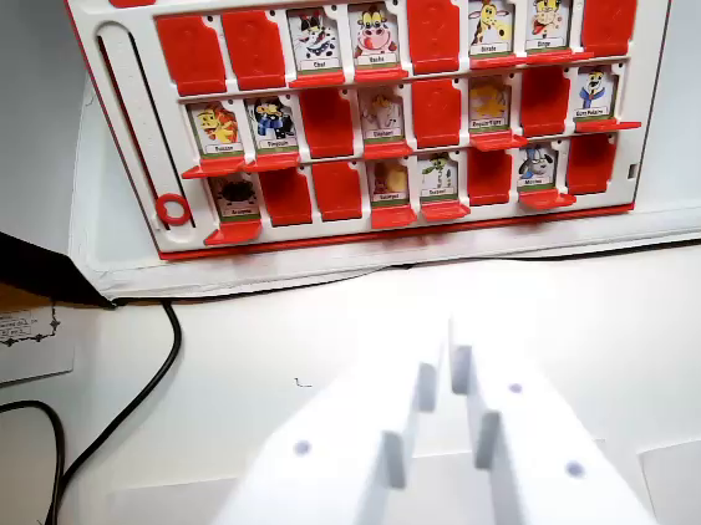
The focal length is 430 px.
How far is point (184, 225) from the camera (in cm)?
26.9
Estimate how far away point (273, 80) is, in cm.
23.4
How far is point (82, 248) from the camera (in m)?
0.28
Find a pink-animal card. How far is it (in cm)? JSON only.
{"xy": [374, 25], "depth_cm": 23.1}
